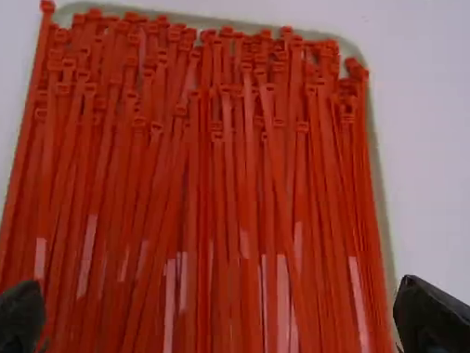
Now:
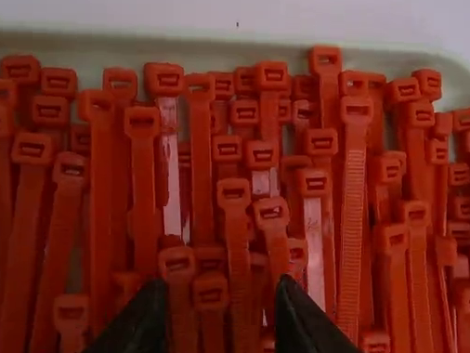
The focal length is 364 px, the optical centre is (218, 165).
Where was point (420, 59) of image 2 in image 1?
[331, 37]
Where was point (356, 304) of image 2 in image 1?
[295, 110]
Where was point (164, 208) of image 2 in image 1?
[225, 71]
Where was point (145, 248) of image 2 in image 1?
[218, 80]
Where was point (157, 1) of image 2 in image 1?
[224, 13]
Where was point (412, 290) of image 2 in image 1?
[319, 110]
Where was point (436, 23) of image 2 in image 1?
[342, 29]
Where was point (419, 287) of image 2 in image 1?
[322, 110]
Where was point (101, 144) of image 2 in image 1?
[206, 47]
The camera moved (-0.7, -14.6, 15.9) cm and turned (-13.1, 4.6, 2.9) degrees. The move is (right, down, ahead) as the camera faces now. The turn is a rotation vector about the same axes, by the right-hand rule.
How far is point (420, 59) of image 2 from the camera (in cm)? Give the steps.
Same point in image 1: (331, 37)
Lens distortion: small
Without the rotation = (331, 37) rotated by (13.1, -4.6, -2.9) degrees = (301, -68)
Shift in y = -68 − 59 = -127 px
Pixels from centre = -68 − 165 = -233 px
Depth = (focal length × move down − pixels from centre × move ahead) / shift = (364 × (-14.6) − (-233) × 15.9) / (-127) = (-5314.4 − (-3704.7)) / (-127) = -1609.7 / (-127) = 12.7 cm
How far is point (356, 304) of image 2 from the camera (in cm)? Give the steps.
Same point in image 1: (295, 110)
Lens distortion: small
Without the rotation = (295, 110) rotated by (13.1, -4.6, -2.9) degrees = (264, 18)
Shift in y = 18 − 304 = -286 px
Pixels from centre = 18 − 165 = -147 px
Depth = (focal length × move down − pixels from centre × move ahead) / shift = (364 × (-14.6) − (-147) × 15.9) / (-286) = (-5314.4 − (-2337.3)) / (-286) = -2977.1 / (-286) = 10.4 cm
